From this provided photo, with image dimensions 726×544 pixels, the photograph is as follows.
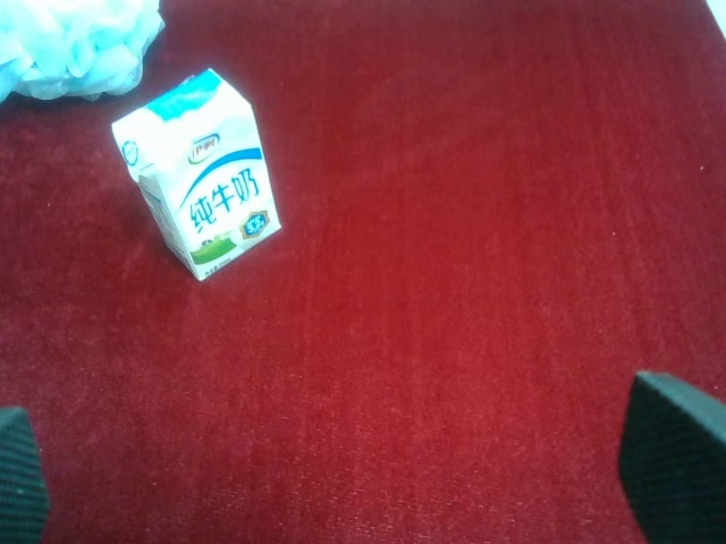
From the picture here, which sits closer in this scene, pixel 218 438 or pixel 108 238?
pixel 218 438

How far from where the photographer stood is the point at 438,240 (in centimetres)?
44.3

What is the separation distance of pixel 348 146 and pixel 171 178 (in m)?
0.159

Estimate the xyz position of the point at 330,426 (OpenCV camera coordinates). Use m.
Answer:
(-0.021, 0.076, 0.377)

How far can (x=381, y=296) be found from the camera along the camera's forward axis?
16.60 inches

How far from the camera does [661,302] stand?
0.414 m

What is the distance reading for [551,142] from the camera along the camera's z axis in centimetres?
48.7

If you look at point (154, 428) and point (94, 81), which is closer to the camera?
point (154, 428)

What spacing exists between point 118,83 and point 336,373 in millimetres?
279

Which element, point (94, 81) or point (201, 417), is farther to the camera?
point (94, 81)

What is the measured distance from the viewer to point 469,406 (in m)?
0.381

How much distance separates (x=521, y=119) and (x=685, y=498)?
0.433 metres

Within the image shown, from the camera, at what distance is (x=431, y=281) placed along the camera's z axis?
0.426 m

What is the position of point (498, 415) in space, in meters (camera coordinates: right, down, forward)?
(0.070, 0.070, 0.378)

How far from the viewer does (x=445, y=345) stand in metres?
0.402

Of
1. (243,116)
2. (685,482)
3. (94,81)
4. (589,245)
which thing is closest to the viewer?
(685,482)

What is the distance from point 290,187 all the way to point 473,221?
0.125m

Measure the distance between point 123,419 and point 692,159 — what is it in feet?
1.305

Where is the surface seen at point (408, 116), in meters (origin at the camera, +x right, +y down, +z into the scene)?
(0.029, -0.123, 0.506)

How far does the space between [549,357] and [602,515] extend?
0.088 metres

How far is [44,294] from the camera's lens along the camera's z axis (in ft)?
1.404

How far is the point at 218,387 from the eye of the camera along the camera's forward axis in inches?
15.41

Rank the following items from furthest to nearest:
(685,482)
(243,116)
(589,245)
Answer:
1. (589,245)
2. (243,116)
3. (685,482)
